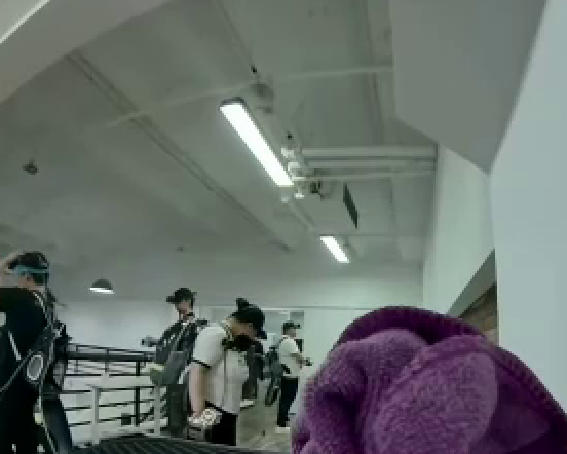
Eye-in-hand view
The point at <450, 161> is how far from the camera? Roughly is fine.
about 5 feet
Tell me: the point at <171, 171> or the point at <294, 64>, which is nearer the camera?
the point at <294, 64>
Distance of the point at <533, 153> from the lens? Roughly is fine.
about 1 foot
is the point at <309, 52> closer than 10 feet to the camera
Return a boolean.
true
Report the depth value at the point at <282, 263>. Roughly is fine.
about 17 feet
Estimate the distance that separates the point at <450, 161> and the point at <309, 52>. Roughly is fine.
about 5 feet
